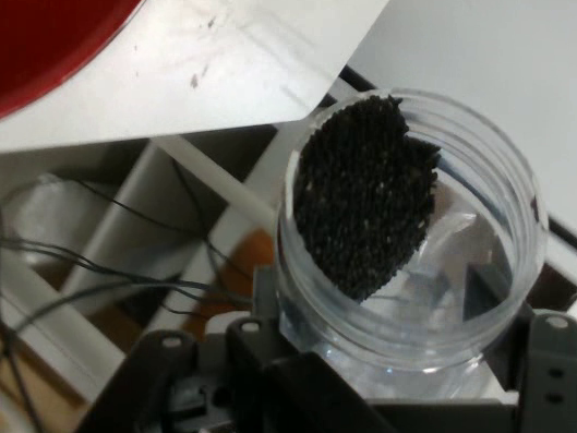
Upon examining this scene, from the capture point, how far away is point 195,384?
0.450 feet

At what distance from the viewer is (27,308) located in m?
0.693

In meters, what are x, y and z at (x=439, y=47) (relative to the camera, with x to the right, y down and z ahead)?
(0.217, -0.244, 0.963)

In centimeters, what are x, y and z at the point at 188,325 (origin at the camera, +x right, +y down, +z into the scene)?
(-18.9, 20.6, 123.6)

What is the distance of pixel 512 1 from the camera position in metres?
0.897

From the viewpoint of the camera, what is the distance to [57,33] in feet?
0.735

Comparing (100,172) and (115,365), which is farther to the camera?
(100,172)

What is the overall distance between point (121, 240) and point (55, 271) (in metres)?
0.242

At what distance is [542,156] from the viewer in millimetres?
943

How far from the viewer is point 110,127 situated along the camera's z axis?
393 millimetres

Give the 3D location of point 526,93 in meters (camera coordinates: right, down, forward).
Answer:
(0.327, -0.170, 0.926)

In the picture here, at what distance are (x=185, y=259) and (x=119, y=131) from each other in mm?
1278

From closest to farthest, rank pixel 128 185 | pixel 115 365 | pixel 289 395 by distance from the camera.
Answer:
1. pixel 289 395
2. pixel 115 365
3. pixel 128 185

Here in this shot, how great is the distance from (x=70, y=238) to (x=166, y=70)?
1189 millimetres

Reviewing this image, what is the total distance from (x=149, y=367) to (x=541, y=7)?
0.889 m

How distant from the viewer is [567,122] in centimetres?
91.4

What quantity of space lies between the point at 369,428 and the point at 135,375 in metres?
0.048

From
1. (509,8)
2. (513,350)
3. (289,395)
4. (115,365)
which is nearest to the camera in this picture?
(289,395)

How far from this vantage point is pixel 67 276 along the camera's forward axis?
1.484m

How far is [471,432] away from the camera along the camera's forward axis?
0.111 meters

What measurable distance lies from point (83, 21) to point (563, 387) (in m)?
0.188

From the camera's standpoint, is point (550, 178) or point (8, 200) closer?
point (550, 178)

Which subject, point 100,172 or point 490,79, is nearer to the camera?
point 490,79
